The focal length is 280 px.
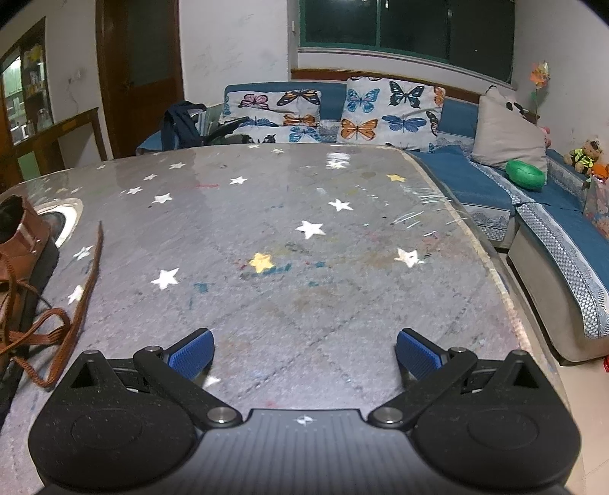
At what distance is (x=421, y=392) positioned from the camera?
2.48 inches

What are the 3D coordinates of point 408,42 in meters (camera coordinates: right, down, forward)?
(0.930, -1.972, 1.814)

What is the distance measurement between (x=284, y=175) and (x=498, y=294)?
0.928 feet

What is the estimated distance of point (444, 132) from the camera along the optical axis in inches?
60.95

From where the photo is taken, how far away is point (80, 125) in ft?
5.293

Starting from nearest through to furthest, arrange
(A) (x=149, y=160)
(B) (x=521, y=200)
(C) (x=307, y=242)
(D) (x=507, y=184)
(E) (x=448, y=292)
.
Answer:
1. (E) (x=448, y=292)
2. (C) (x=307, y=242)
3. (A) (x=149, y=160)
4. (B) (x=521, y=200)
5. (D) (x=507, y=184)

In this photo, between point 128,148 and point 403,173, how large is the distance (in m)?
2.685

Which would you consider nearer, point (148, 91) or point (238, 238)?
point (238, 238)

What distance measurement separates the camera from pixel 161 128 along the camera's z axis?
114.3cm

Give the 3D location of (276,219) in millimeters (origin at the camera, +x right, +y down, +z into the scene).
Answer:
(-27, -42, 267)

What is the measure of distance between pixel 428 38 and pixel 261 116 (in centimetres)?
179.6

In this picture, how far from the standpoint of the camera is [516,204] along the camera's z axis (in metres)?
1.087

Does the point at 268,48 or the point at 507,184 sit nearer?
the point at 507,184

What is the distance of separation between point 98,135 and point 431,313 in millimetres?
2886

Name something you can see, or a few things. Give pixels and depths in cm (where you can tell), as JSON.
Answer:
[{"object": "grey star-print table", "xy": [343, 267], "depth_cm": 21.4}, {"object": "butterfly-cushion sofa", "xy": [381, 110], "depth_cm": 144.3}, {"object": "brown lace", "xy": [80, 313]}]

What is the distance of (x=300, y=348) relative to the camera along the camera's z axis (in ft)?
0.517

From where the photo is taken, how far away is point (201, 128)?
115.2 centimetres

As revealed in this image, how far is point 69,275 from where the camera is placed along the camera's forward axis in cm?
20.4
